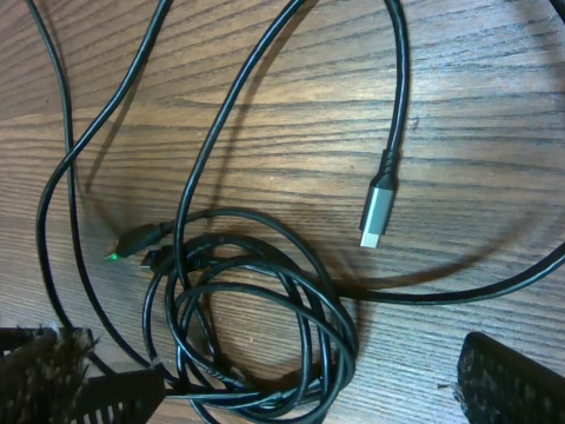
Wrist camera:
(1) Which is more close to camera, the point at (62, 196) or the point at (421, 330)?
A: the point at (62, 196)
B: the point at (421, 330)
Solution: B
(2) Let me know the depth of the point at (170, 340).
A: 242 millimetres
B: 602 millimetres
C: 382 millimetres
D: 153 millimetres
Solution: A
(3) Of the point at (418, 352) and the point at (19, 85), which is a longer way from the camera?
A: the point at (418, 352)
B: the point at (19, 85)
Solution: B
(4) Along the viewing direction, how far away is the point at (485, 99)?
A: 142 millimetres
B: 67 millimetres
Solution: A
(5) What's the camera depth reading for the point at (62, 93)?
A: 422 millimetres
B: 232 millimetres
C: 766 millimetres
D: 128 millimetres
Solution: B
